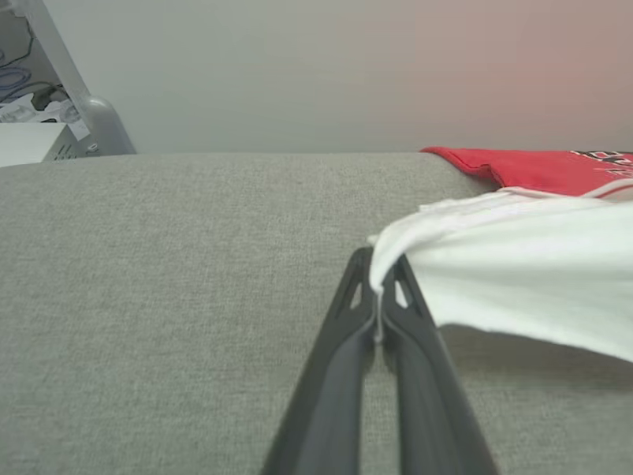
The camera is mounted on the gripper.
Depth-wise, of the spot at column 135, row 378 and the spot at column 583, row 51, the nearer is the spot at column 135, row 378.
Depth-wise, of the spot at column 502, row 430 and the spot at column 3, row 105, the nearer is the spot at column 502, row 430.
The estimated depth of the spot at column 258, row 337 from the camera is 0.184 m.
The estimated depth of the spot at column 632, row 372 from the camera is 0.165 m.
From the lens, the spot at column 102, row 403 is about 0.169 m away.
